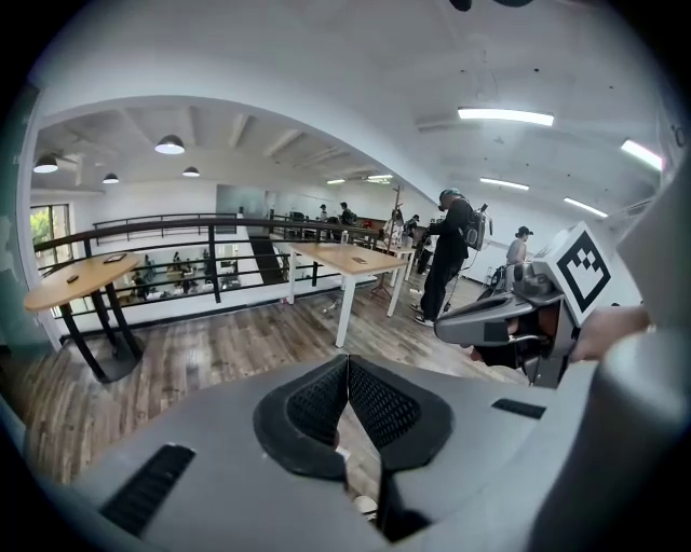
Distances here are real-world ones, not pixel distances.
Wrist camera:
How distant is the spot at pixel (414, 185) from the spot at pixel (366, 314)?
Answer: 3.06 m.
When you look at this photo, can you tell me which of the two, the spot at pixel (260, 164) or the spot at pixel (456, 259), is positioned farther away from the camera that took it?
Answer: The spot at pixel (260, 164).
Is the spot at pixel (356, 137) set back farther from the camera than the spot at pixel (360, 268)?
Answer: Yep.
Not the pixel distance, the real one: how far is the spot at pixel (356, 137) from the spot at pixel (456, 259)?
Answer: 2.10 m.
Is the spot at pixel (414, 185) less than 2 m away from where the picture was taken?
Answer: Nope.
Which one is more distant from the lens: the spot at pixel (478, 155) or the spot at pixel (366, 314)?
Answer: The spot at pixel (478, 155).
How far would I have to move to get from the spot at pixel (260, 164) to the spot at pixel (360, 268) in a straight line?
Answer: 7.08 m.
